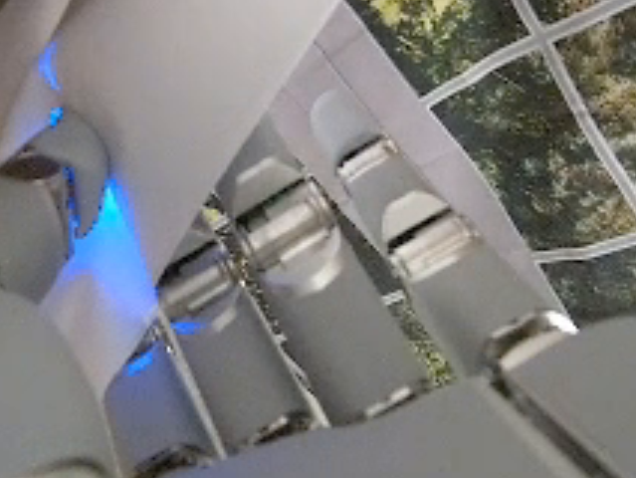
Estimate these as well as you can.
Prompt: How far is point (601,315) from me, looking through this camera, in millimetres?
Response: 743

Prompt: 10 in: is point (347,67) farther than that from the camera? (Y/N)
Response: Y.

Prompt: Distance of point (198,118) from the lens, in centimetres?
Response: 11

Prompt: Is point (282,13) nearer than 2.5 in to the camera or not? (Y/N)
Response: N.

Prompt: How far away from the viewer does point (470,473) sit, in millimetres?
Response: 68

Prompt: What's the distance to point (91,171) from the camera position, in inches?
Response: 5

